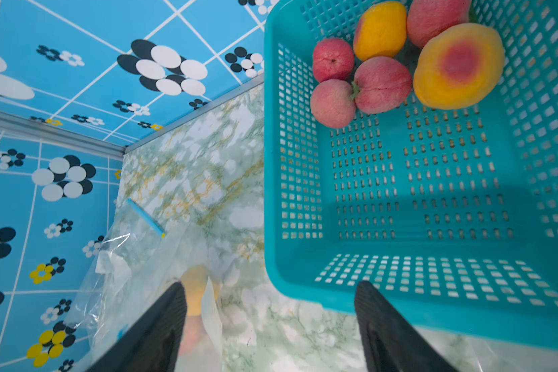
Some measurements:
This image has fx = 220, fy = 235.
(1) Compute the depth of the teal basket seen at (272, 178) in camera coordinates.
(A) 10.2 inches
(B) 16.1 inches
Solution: A
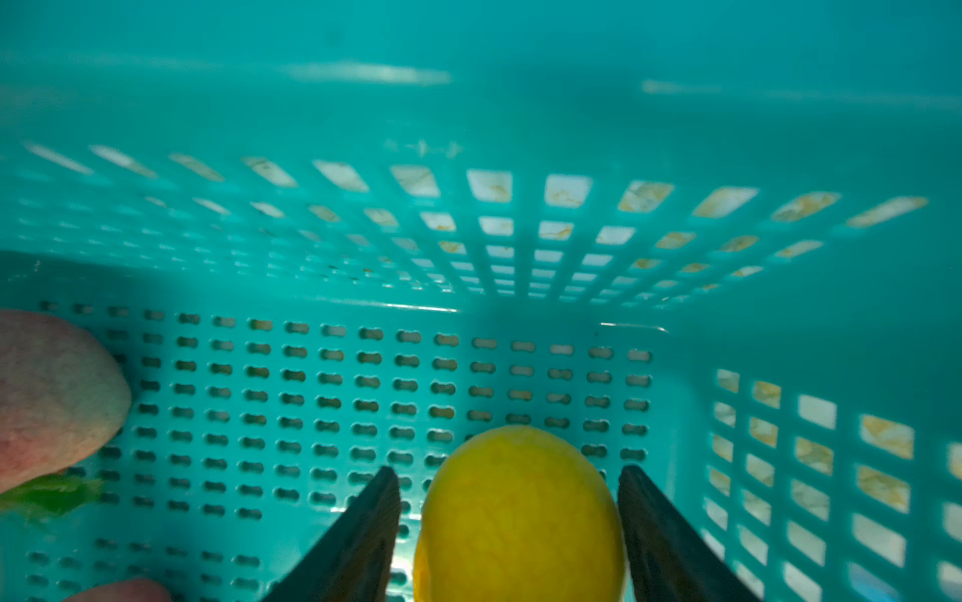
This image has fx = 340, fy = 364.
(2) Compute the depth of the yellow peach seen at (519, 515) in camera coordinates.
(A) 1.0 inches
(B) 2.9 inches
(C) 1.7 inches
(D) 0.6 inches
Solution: B
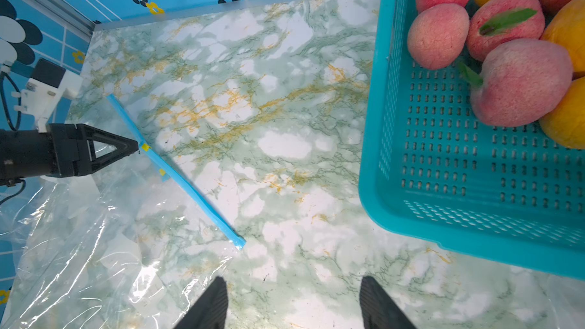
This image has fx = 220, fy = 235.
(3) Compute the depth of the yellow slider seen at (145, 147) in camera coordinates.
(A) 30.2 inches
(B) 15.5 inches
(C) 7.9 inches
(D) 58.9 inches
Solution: B
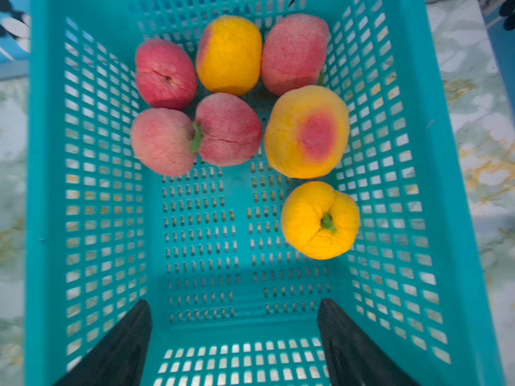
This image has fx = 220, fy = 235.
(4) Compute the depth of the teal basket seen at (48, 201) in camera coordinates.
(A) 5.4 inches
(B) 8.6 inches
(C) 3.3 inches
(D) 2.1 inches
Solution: A
